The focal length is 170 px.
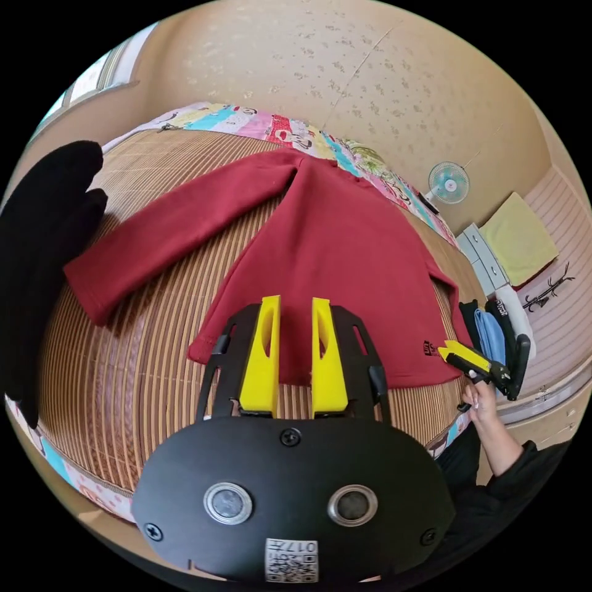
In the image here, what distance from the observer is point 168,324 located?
0.563 feet

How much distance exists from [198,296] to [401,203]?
1.12 metres

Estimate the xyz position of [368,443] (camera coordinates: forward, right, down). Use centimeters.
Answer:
(4.3, 2.3, 4.7)

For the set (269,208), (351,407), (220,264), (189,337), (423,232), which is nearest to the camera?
(351,407)

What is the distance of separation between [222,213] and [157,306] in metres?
0.17

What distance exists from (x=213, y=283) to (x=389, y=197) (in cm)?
101.0

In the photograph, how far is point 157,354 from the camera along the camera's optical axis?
0.15 m

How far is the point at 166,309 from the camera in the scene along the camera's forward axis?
0.18 m

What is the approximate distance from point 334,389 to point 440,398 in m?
0.40

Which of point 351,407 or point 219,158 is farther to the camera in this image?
point 219,158

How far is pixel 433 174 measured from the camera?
1.04 m

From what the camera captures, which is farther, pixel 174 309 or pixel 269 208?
pixel 269 208

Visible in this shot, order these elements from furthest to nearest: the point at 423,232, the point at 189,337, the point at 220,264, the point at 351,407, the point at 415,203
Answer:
the point at 415,203, the point at 423,232, the point at 220,264, the point at 189,337, the point at 351,407

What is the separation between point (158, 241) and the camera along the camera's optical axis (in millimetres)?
189

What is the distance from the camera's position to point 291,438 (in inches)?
1.92

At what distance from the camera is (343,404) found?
6.2 centimetres

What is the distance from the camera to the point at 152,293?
6.87 inches

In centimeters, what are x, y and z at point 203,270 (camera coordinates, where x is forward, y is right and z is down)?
(21.6, -13.2, -4.2)

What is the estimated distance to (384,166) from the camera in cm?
97.2

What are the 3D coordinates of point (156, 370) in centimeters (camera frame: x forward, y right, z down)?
(14.4, -15.8, 7.7)

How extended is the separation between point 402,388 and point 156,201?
1.719 ft

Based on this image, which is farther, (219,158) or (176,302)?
(219,158)

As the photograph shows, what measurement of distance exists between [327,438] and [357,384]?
0.098 feet
